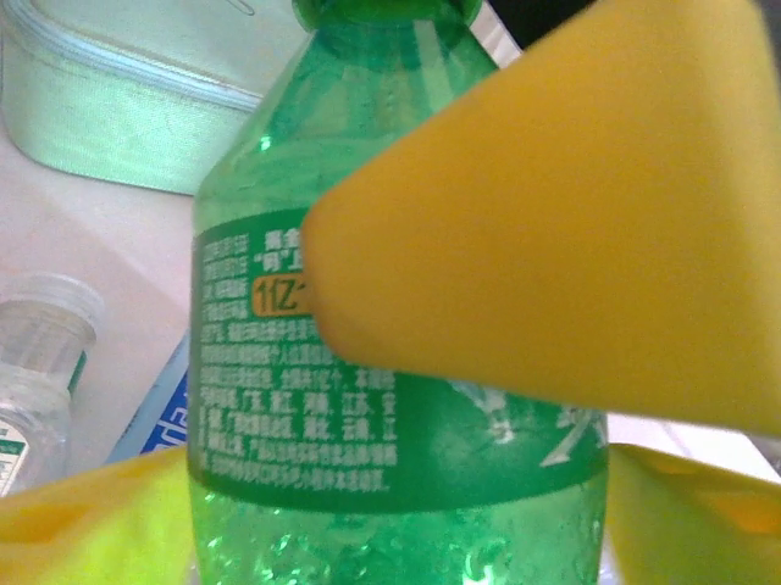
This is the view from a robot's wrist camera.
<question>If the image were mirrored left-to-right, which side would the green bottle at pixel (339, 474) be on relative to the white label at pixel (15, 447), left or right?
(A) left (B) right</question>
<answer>(A) left</answer>
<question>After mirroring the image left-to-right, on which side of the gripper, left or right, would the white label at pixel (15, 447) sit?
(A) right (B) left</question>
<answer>(A) right</answer>
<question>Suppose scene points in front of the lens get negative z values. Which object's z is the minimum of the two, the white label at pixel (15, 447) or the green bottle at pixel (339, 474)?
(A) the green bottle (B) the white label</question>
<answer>(B) the white label</answer>
